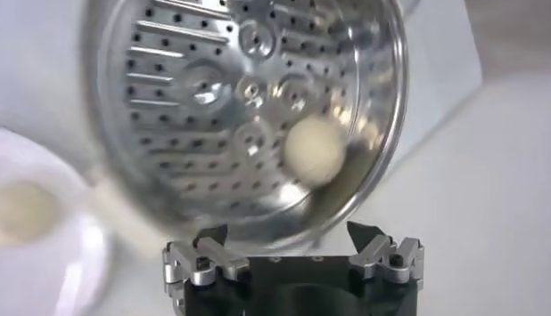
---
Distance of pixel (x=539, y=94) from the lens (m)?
approx. 0.563 m
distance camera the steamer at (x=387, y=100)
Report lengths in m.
approx. 0.326 m
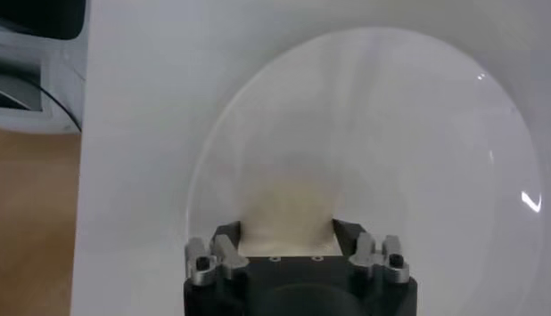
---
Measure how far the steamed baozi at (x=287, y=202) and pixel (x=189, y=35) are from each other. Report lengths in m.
approx. 0.156 m
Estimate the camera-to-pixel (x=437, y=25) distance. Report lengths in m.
approx. 0.272 m
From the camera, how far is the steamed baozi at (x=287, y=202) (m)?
approx. 0.245 m
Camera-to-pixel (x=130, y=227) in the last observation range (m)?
approx. 0.232 m
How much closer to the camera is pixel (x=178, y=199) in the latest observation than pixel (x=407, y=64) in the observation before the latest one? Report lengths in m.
0.071 m
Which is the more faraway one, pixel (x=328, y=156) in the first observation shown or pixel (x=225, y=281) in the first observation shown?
pixel (x=328, y=156) in the first observation shown
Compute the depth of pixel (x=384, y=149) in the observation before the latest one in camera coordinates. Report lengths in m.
approx. 0.311 m
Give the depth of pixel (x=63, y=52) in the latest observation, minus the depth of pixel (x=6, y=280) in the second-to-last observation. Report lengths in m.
0.314 m
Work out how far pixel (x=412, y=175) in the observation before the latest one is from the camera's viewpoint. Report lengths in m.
approx. 0.574 m
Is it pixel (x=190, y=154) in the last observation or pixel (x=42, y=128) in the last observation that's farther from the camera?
pixel (x=42, y=128) in the last observation
